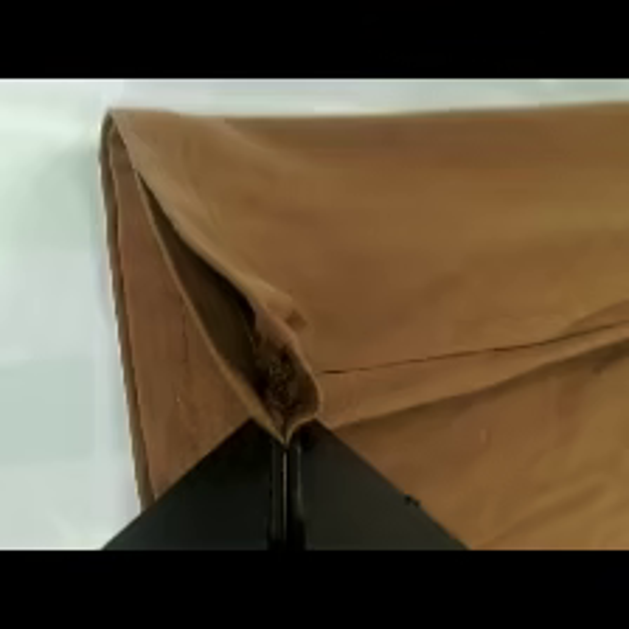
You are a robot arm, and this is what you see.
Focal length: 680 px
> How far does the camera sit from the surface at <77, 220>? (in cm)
23.5 cm
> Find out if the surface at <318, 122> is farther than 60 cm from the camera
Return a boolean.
false
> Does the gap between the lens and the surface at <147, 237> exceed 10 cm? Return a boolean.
true
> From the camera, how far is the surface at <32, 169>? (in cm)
22.7 cm
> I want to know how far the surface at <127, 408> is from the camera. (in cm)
25.0 cm
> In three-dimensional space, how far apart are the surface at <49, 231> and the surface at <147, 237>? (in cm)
3.3 cm
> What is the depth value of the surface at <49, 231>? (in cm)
23.1 cm
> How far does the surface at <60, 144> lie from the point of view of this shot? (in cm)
22.8 cm
